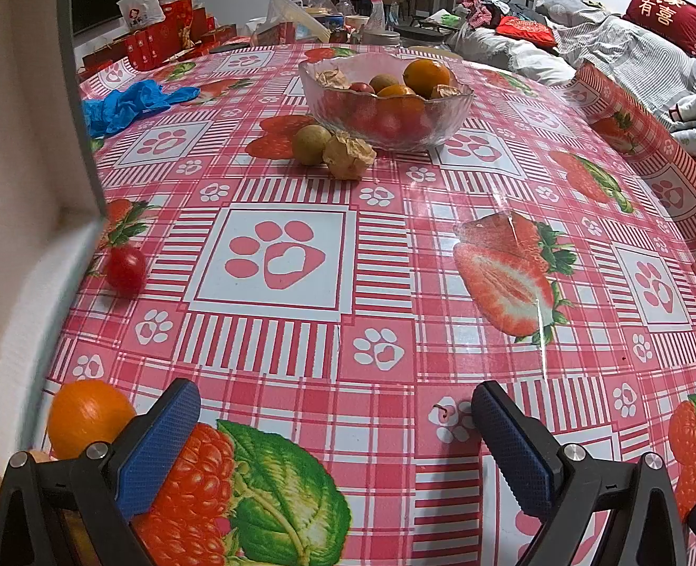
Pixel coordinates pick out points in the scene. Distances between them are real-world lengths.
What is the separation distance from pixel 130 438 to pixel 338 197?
154 millimetres

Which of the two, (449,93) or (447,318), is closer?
(447,318)

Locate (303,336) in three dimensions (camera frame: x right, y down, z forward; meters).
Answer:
(-0.017, 0.021, 0.127)

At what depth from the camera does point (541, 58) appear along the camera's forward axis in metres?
1.10

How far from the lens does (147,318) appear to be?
12.8 cm

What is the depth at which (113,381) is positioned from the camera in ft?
0.35

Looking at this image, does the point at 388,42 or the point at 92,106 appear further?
the point at 388,42

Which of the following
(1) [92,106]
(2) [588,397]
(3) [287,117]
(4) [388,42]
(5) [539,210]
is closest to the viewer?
(2) [588,397]

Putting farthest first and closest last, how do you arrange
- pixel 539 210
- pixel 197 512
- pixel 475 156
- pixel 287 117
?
pixel 287 117 → pixel 475 156 → pixel 539 210 → pixel 197 512

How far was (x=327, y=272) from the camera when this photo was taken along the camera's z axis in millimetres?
147

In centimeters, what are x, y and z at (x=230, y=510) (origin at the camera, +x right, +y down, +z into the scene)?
(-3.9, 7.7, 8.5)

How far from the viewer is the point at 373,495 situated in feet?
0.30

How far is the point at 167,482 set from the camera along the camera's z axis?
87 millimetres

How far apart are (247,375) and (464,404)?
0.08 meters

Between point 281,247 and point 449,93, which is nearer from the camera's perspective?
point 281,247

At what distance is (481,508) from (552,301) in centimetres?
10.5

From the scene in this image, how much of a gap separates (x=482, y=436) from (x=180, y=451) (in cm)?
10.4

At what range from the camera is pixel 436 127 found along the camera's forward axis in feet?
0.63

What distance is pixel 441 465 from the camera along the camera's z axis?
0.10 m

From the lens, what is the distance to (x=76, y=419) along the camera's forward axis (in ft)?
0.25

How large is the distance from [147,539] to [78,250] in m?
0.14

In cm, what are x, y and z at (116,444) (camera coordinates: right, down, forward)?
(-6.2, 4.4, 6.4)
